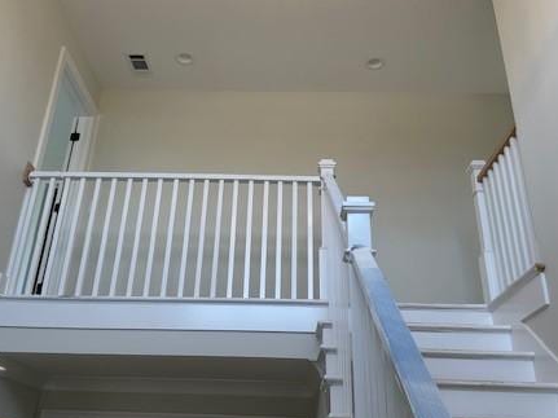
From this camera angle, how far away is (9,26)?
374 cm

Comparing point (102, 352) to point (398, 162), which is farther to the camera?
point (398, 162)

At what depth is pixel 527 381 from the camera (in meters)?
2.95

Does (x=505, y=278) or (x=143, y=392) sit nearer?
(x=505, y=278)

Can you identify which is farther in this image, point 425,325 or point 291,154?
point 291,154

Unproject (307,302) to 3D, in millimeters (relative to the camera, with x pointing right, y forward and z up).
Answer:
(176, 3559, -578)

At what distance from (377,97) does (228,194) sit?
1848mm

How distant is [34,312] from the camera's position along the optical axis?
3585mm

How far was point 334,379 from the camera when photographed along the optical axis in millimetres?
2480

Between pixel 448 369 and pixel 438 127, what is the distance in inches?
129

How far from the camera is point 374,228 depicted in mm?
5344

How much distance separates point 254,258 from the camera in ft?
17.0

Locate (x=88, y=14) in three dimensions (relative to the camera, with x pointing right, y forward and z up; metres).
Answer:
(-1.62, 4.71, 1.65)

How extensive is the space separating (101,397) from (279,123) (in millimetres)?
2999

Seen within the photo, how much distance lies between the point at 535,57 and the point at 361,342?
2.11 metres

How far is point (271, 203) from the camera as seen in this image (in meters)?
5.37

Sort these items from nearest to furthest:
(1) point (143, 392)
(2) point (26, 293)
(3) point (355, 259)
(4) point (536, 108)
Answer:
(3) point (355, 259)
(4) point (536, 108)
(2) point (26, 293)
(1) point (143, 392)

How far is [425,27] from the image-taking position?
190 inches

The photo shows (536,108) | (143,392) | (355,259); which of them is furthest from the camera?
(143,392)

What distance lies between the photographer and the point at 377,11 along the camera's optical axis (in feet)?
15.2

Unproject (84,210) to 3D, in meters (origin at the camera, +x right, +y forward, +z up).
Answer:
(-1.82, 5.26, -0.01)

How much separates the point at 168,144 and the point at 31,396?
2563 millimetres

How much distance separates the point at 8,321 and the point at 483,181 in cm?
330
